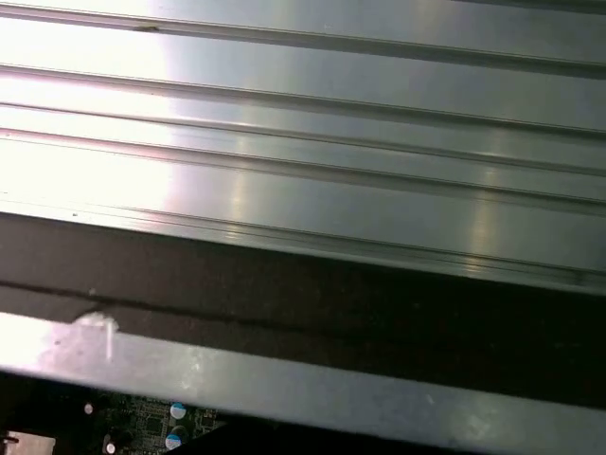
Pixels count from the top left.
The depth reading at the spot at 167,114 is 0.222 m.
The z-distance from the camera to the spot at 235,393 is 0.040 m.
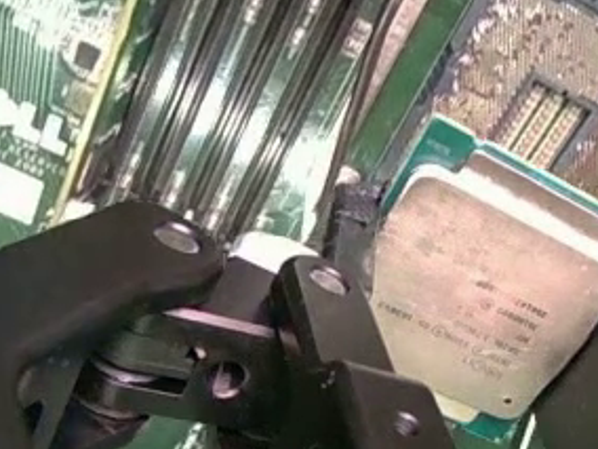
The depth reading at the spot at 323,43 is 0.171 m.
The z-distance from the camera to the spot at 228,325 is 0.108 m.
